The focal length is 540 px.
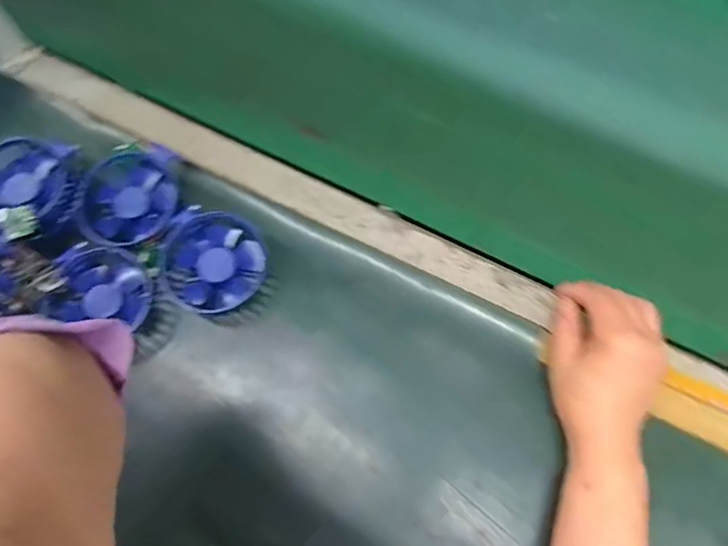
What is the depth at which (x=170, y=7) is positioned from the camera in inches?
36.35

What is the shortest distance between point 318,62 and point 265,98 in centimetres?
17.7

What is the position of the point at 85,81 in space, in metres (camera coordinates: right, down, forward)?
(-0.311, -0.214, 0.601)

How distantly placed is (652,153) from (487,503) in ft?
1.501

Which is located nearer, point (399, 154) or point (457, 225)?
point (399, 154)

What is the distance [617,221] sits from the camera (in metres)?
0.666

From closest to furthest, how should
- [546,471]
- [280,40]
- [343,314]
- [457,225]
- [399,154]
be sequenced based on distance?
[546,471] < [343,314] < [399,154] < [457,225] < [280,40]

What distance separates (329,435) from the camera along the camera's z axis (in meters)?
0.435

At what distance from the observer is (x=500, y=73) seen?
588mm

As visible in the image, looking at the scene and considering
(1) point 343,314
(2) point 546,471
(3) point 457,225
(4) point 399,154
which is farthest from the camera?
(3) point 457,225

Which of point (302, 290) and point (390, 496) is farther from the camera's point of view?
point (302, 290)

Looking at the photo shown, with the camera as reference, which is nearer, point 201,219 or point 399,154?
point 201,219

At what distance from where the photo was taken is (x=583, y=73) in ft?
1.987

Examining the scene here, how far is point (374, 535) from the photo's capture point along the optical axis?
16.46 inches

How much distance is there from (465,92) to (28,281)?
470 millimetres

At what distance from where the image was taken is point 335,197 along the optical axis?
510 millimetres

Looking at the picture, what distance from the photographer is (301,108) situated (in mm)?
1448

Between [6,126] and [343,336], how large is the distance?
1.508ft

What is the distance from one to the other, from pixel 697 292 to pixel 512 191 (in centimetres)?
25.1

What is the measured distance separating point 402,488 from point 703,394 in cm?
25.2

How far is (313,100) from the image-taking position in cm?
146.4

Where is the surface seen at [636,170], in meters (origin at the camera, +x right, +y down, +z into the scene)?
(0.326, -0.123, 0.644)

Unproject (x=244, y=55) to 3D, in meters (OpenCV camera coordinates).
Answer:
(-0.263, -0.481, 1.189)
